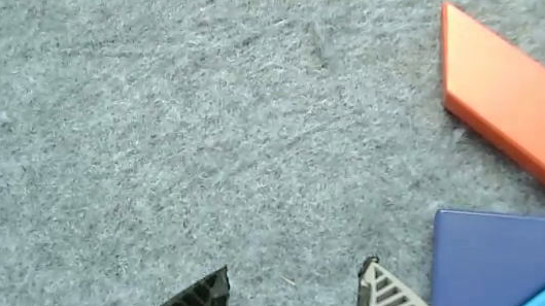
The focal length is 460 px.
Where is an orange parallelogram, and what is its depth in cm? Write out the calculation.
Pixel: (512, 101)
Edge pixels: (482, 137), (539, 63)
Apparent span = √((539 - 482)² + (137 - 63)²) = 93 px
True span ≈ 2.7 cm
Distance = focal length · true span / apparent span = 460 · 2.7 / 93 = 13.4 cm
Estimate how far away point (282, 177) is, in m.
0.163
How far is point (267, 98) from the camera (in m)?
0.173
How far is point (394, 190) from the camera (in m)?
0.152
